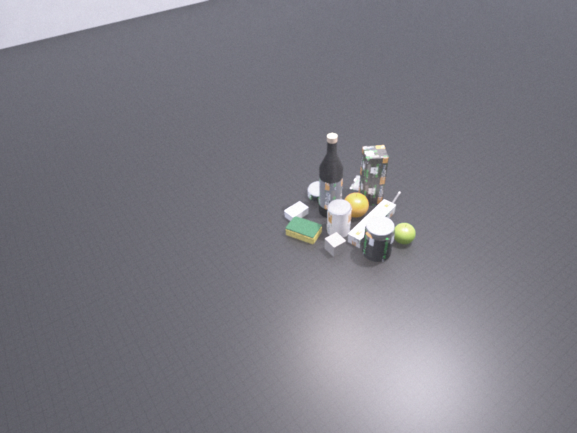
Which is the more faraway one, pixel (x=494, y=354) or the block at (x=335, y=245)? The block at (x=335, y=245).
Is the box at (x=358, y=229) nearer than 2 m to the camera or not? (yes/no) Yes.
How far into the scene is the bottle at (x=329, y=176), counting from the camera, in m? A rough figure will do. Roughly 1.3 m.
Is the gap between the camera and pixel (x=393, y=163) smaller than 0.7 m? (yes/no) No.
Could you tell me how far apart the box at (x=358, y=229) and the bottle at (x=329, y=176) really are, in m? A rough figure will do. Roughly 0.2 m.
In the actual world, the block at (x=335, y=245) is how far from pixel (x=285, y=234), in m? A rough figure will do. Roughly 0.2 m.
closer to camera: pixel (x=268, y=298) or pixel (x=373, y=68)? Pixel (x=268, y=298).
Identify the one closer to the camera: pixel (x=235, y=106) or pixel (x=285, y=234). Pixel (x=285, y=234).
